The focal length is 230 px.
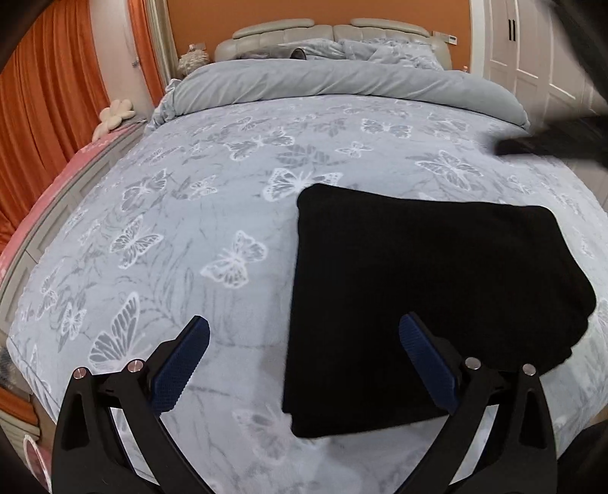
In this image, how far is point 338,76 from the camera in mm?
718

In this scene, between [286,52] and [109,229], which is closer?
[109,229]

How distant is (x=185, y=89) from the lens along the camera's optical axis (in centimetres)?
79.5

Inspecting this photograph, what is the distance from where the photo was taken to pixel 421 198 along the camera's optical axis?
11.43 inches

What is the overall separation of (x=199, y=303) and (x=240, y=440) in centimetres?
13.9

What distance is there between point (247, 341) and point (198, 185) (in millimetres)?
300

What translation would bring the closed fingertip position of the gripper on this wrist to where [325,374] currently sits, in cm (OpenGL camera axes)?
(1.5, -5.0, -0.9)

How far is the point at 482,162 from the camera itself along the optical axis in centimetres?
36.0

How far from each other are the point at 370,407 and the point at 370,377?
0.068 feet

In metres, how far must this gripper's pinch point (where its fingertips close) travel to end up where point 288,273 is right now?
0.10

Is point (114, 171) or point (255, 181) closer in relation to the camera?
point (255, 181)

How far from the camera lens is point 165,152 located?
1.764 feet

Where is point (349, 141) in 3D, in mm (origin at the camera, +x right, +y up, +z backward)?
(94, 213, -432)

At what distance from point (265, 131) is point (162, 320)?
48.0cm

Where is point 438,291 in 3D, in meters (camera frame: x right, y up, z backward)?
(0.103, -0.034, -0.155)

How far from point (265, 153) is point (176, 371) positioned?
42.2cm

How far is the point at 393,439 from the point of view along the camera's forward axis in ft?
0.39

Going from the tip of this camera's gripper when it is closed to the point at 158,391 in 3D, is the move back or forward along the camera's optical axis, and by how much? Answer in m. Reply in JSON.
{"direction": "back", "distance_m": 0.073}

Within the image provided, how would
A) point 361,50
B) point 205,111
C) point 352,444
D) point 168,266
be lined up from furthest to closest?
point 361,50 > point 205,111 > point 168,266 > point 352,444

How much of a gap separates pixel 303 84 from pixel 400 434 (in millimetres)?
998

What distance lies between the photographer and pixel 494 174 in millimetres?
330

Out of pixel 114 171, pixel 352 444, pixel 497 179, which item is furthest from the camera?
pixel 114 171

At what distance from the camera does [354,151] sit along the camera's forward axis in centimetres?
39.7

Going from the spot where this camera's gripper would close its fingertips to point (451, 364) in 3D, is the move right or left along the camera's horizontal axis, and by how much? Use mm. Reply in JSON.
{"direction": "right", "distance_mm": 52}

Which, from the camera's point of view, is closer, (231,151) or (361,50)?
(231,151)

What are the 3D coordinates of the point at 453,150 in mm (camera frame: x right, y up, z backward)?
(320, 205, -392)

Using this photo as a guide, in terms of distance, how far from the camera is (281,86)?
766 mm
